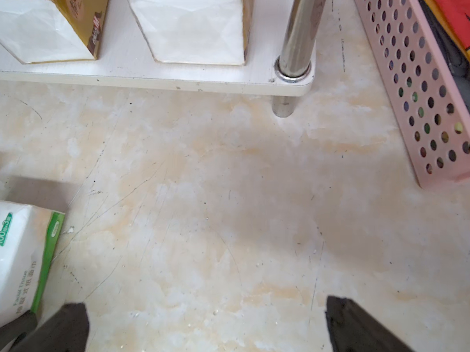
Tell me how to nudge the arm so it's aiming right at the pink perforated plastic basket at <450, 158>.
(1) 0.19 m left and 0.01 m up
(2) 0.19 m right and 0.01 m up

2

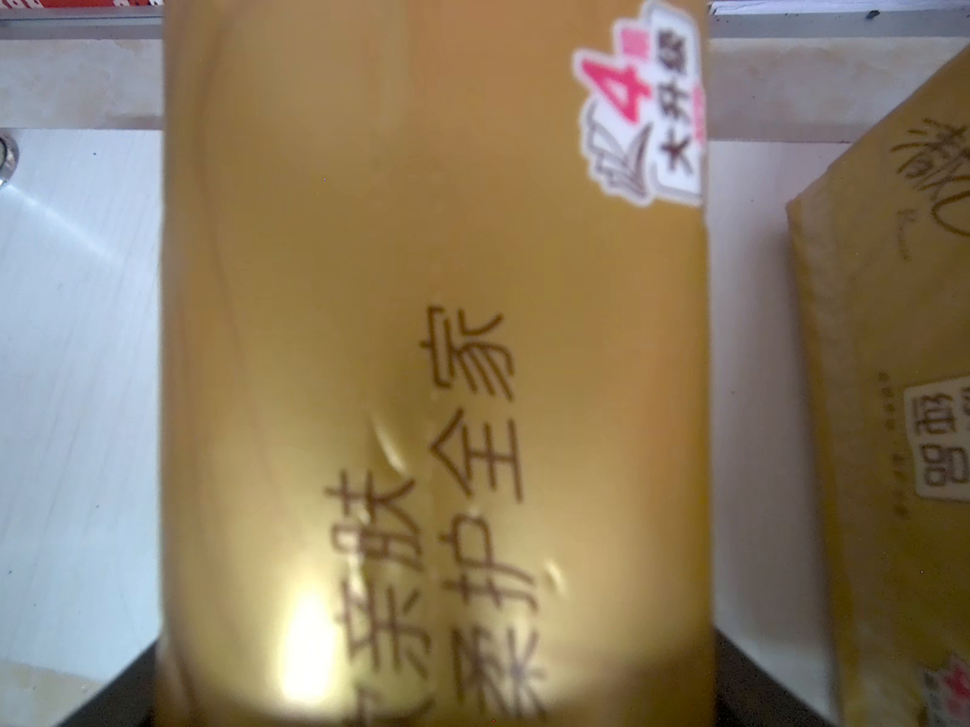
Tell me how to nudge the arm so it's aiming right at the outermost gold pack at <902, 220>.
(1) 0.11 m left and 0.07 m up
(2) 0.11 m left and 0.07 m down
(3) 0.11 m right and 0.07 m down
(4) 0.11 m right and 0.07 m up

4

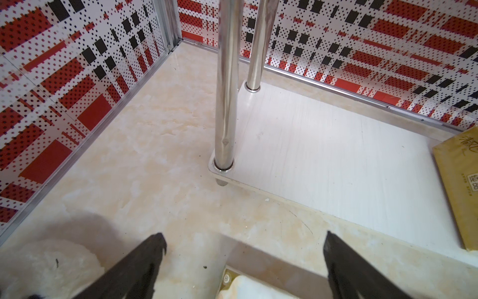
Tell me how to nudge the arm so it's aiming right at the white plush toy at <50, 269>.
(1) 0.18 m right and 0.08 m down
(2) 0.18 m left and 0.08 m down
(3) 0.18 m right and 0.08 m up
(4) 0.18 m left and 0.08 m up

2

